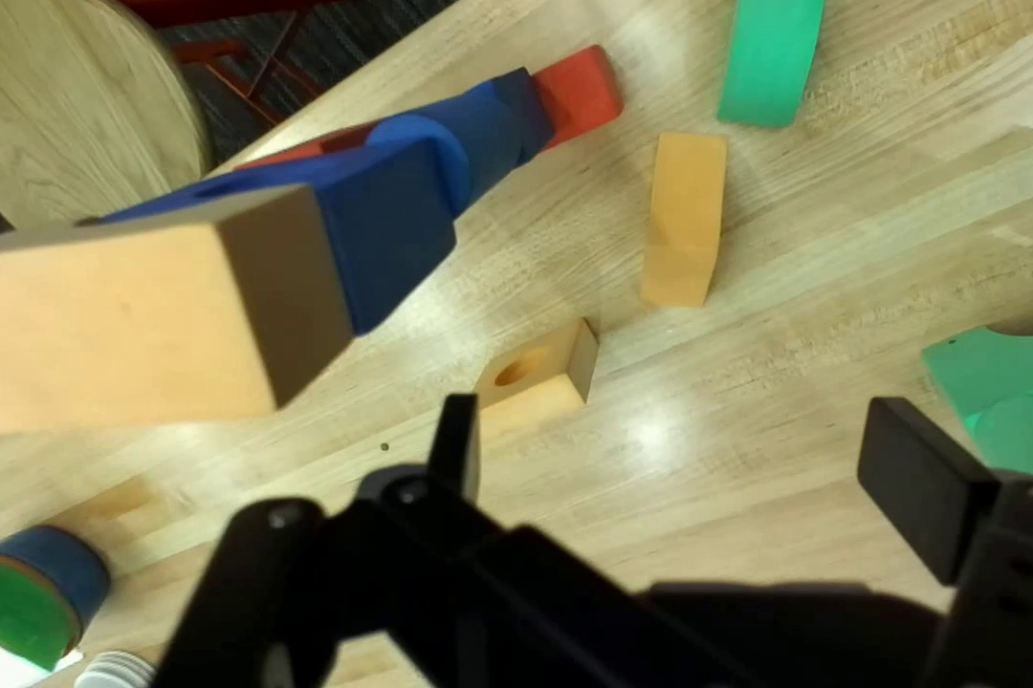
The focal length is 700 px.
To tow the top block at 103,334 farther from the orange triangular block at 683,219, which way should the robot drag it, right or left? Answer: left
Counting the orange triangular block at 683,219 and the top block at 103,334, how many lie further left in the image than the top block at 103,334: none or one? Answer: none
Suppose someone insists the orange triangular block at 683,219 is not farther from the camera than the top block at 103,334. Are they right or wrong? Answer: wrong
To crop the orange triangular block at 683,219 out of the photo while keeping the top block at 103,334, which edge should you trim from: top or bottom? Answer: top
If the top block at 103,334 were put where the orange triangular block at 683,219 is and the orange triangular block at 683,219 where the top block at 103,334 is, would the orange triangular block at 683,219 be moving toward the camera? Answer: yes
